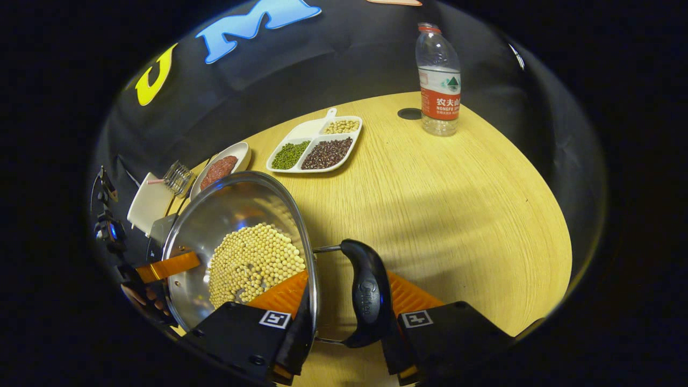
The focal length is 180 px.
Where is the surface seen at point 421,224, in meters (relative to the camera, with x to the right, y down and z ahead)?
(0.078, 0.031, 0.163)

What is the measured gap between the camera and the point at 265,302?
7.9 centimetres

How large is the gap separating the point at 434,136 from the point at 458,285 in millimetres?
241

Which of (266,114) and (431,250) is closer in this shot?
(431,250)

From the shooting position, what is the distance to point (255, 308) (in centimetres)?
6.4

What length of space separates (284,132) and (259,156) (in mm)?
102

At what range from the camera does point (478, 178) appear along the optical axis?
17.1 centimetres

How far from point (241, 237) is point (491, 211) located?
327 millimetres

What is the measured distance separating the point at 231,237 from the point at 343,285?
0.622 ft

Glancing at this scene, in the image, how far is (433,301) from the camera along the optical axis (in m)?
0.076

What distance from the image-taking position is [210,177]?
0.324m

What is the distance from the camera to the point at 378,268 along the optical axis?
0.316ft

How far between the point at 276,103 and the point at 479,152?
0.505 m

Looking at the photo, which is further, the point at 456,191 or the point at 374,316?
the point at 456,191

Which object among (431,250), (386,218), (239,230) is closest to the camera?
(431,250)

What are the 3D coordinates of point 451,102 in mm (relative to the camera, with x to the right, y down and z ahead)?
(152, -154, 176)

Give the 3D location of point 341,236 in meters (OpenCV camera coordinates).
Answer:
(-0.005, 0.048, 0.182)

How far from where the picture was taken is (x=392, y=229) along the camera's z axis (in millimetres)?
169

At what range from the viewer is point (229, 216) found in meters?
0.215

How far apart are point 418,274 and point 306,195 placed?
178mm

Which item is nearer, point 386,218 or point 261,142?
point 386,218

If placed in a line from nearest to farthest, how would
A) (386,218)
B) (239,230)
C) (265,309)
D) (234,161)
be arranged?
(265,309), (386,218), (239,230), (234,161)

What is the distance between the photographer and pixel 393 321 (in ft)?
0.214
